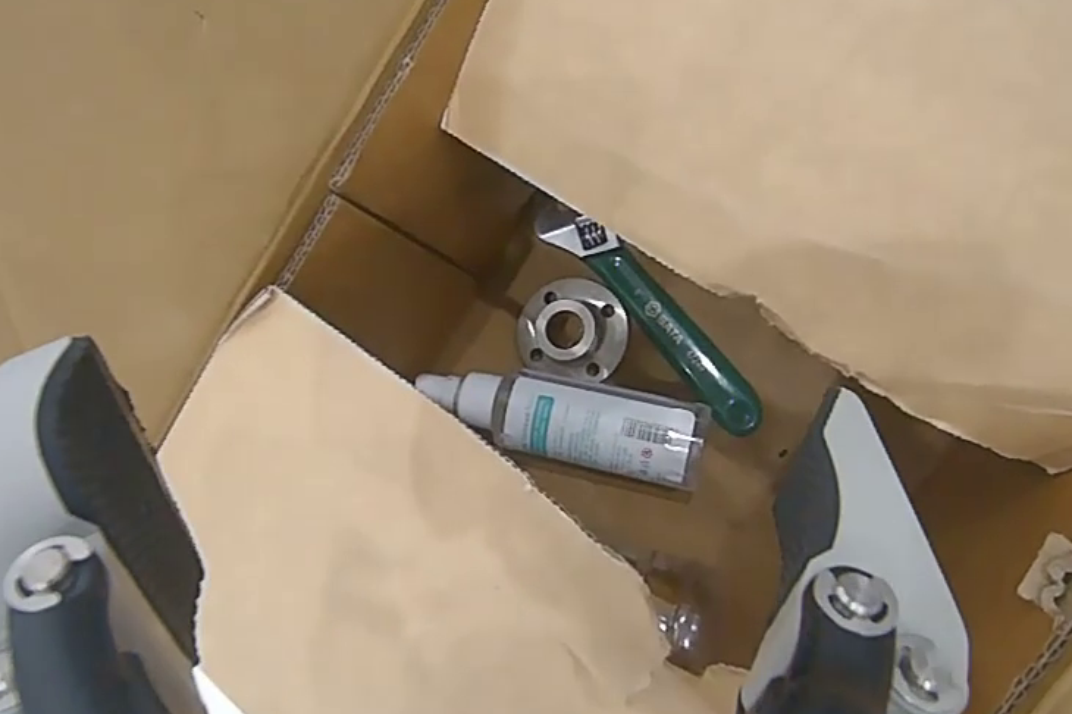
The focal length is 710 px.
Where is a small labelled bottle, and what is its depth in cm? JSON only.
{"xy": [591, 429], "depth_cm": 30.8}
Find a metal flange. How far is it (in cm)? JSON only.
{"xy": [574, 328], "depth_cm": 35.0}
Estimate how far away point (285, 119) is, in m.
0.225
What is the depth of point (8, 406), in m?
0.089
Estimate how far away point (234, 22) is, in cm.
20.8
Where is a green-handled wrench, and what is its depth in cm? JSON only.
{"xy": [676, 335], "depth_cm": 32.7}
